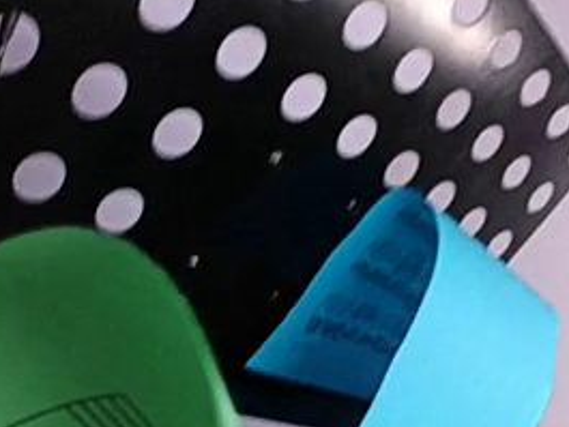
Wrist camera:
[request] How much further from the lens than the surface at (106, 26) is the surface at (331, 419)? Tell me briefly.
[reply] 19.7 centimeters farther.
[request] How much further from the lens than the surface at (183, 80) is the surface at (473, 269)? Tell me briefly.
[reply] 9.7 centimeters farther.
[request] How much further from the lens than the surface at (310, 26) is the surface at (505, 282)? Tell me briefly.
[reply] 12.2 centimeters farther.
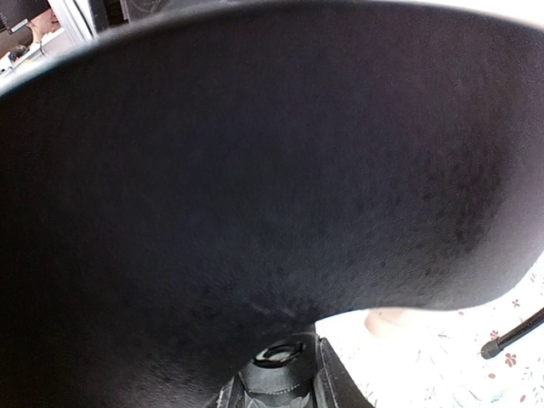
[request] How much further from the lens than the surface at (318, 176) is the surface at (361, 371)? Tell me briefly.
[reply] 20.6 centimeters farther.
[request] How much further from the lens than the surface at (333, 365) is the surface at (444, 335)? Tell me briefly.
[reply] 19.1 centimeters farther.
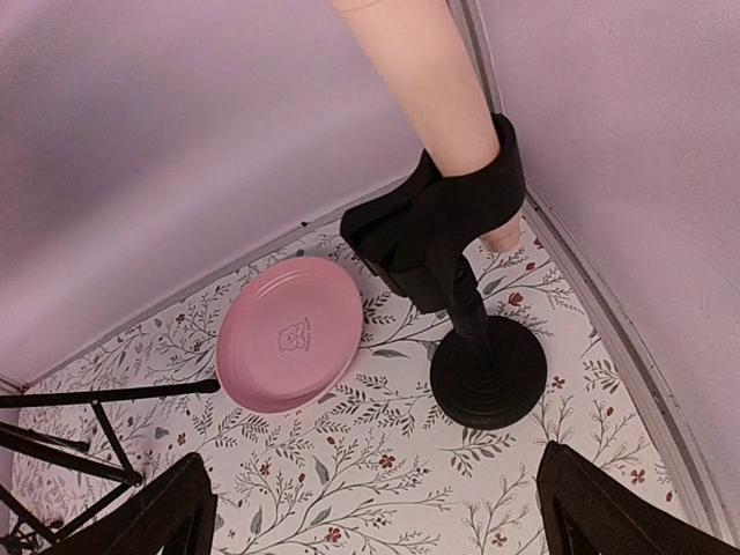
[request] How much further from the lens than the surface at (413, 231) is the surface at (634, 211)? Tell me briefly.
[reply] 10.2 centimeters farther.
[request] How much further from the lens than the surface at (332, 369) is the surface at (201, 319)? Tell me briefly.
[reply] 13.0 centimeters farther.
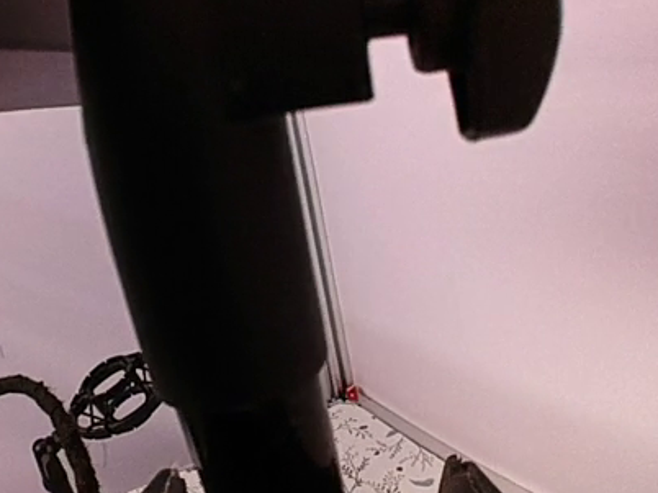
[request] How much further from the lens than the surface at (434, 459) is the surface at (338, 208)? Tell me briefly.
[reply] 11.5 centimeters farther.
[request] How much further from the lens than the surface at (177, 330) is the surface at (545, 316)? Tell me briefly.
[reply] 40.5 centimeters farther.
